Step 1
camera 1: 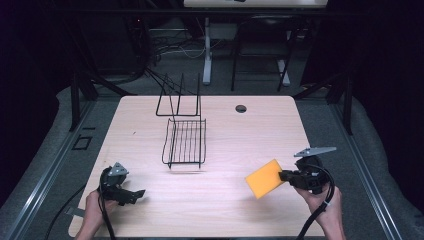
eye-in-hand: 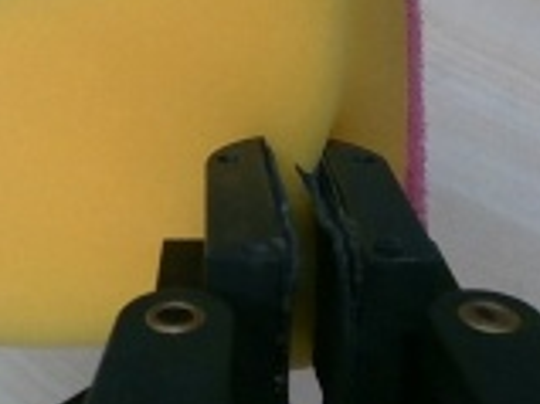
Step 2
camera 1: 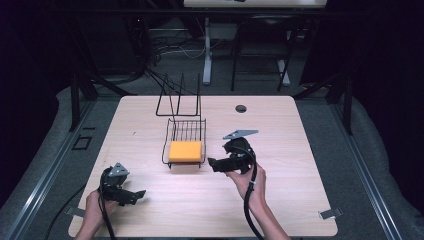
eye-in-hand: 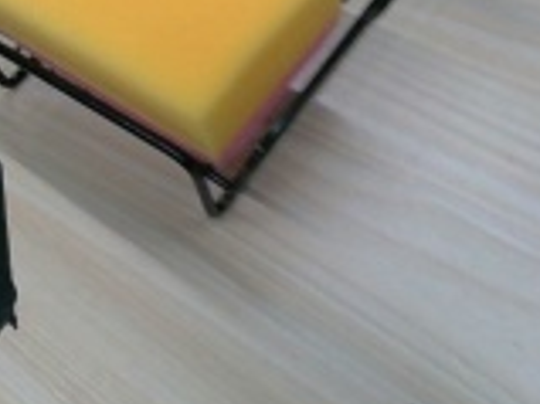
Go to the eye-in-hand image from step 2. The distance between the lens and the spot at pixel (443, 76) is 0.275 metres.
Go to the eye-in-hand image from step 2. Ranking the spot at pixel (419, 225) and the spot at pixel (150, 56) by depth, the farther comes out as the spot at pixel (419, 225).
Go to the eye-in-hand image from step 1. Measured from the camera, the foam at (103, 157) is 0.138 metres away.
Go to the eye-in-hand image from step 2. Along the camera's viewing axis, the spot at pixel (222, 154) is 0.220 metres out.
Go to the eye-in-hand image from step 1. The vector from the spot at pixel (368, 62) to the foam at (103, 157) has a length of 0.052 metres.
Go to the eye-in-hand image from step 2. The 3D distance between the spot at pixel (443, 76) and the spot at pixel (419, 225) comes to 0.061 metres.
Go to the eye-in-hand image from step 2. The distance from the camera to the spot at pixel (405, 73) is 0.277 metres.
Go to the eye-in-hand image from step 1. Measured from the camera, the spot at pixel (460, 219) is 0.233 metres away.
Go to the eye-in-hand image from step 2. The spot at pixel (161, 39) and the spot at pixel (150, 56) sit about 0.006 metres from each other.
